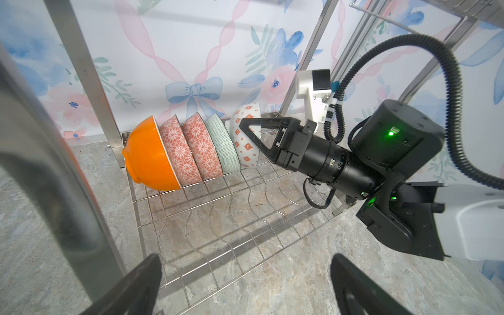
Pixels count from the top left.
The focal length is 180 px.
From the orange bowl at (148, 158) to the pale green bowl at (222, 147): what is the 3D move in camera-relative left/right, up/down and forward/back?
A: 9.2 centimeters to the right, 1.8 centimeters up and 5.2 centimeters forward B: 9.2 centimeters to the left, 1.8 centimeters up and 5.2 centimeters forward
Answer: A
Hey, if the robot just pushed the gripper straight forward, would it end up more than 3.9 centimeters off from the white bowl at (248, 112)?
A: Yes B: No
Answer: B
